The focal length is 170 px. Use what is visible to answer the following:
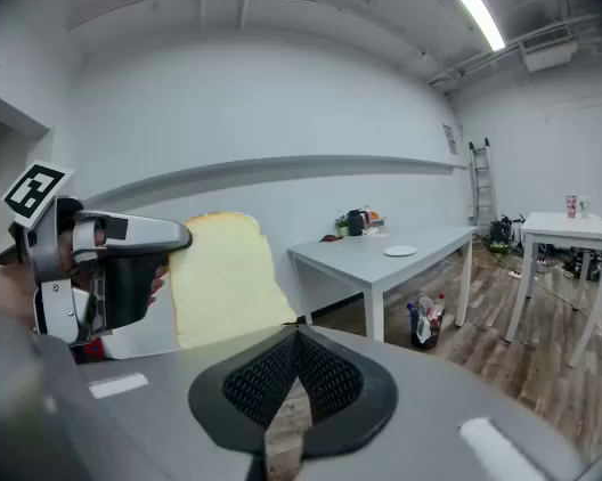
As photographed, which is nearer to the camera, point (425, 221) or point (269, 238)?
point (269, 238)

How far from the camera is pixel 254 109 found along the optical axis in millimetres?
1148

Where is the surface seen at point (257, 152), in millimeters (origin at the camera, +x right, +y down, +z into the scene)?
(-331, -666, 1186)

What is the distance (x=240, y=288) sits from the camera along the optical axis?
153 mm

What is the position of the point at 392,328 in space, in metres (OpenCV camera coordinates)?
(0.759, 0.735, 1.248)

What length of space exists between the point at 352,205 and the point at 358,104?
1105 millimetres

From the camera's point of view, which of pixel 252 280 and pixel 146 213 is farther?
pixel 146 213

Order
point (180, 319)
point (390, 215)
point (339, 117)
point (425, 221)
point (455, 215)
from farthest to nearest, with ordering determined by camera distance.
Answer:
point (455, 215)
point (425, 221)
point (390, 215)
point (339, 117)
point (180, 319)

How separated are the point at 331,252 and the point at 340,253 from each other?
0.081 meters

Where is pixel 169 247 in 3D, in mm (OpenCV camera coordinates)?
(-119, 7, 134)

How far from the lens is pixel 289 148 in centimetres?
126.5

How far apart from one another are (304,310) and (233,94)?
1978 millimetres

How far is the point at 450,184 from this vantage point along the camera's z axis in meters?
2.392

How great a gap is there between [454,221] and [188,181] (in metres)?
3.821

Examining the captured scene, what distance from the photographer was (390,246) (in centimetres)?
88.4

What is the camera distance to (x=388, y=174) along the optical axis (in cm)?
182.2

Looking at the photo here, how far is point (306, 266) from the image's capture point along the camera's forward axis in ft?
4.953

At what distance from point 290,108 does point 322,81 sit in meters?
0.546

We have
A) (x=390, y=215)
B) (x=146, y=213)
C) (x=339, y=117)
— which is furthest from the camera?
(x=390, y=215)

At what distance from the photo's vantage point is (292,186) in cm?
143.7

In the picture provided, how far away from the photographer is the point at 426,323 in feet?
3.004

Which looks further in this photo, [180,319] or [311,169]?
[311,169]

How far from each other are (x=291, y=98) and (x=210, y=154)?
85.5cm
